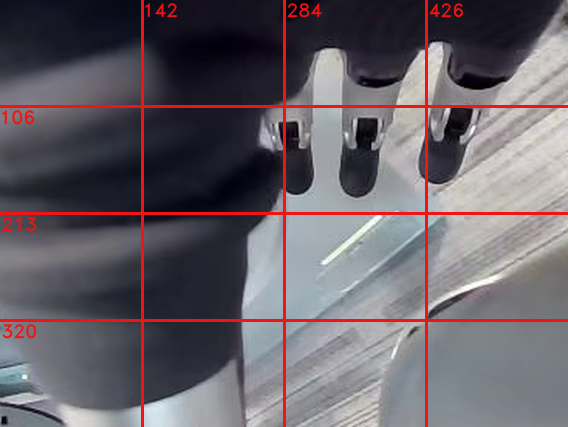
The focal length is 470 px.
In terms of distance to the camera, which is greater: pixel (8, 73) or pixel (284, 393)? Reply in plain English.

When pixel (8, 73) and pixel (284, 393) are compared by camera distance, the farther is pixel (284, 393).

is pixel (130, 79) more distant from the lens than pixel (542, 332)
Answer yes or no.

No

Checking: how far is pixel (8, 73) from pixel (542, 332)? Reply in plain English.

A straight line from pixel (8, 73) to pixel (542, 332) would be 14 cm long.

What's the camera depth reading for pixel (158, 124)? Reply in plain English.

Measured from the camera, pixel (158, 124) is 4 cm away.

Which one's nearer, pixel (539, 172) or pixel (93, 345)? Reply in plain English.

Weighing pixel (539, 172) against pixel (93, 345) for camera distance, the nearer is pixel (93, 345).

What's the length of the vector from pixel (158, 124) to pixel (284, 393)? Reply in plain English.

The actual distance between pixel (158, 124) and pixel (284, 393) is close to 74 cm.

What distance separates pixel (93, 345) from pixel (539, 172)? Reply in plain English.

Pixel (93, 345) and pixel (539, 172) are 64 cm apart.

